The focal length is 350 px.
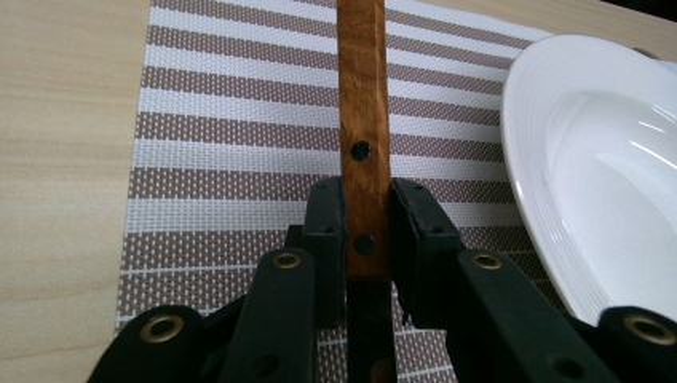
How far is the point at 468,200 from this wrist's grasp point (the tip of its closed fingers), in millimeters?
62

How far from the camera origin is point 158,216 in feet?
0.358

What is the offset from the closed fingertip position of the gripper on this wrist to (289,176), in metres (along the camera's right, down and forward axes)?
(-0.028, -0.013, 0.017)

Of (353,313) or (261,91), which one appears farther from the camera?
(261,91)

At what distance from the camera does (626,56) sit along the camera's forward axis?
7.45 inches

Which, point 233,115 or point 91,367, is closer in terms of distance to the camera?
point 91,367

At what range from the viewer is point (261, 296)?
0.061 meters

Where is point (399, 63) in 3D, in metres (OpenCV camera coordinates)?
(0.032, -0.068, 0.182)

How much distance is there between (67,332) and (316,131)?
103 mm

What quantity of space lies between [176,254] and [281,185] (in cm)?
4.2

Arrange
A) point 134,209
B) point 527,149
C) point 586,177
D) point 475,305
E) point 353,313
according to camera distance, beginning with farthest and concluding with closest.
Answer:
point 586,177 > point 527,149 > point 134,209 > point 353,313 > point 475,305

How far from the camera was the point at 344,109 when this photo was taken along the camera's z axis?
93mm

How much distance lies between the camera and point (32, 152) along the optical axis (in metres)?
0.106

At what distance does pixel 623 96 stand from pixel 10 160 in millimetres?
267

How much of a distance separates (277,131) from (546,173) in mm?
109

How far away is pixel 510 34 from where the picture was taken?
0.234m

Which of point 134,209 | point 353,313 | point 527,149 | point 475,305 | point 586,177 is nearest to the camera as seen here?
point 475,305

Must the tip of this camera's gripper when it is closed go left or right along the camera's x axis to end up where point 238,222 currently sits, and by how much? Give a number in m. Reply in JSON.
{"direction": "left", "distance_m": 0.043}

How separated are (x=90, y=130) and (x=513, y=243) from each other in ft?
0.553

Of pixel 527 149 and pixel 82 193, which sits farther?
pixel 527 149

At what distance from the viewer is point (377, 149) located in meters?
0.093

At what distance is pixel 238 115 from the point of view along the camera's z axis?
13.5 centimetres

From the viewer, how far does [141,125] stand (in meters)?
0.121

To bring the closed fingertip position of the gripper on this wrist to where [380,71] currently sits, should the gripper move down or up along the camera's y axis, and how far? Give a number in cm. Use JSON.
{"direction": "up", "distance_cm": 4.0}

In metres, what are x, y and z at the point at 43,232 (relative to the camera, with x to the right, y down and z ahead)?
(-0.084, 0.011, 0.098)

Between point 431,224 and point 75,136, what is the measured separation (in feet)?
0.379

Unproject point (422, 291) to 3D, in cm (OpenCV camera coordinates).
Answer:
(1.9, 2.3, 7.9)
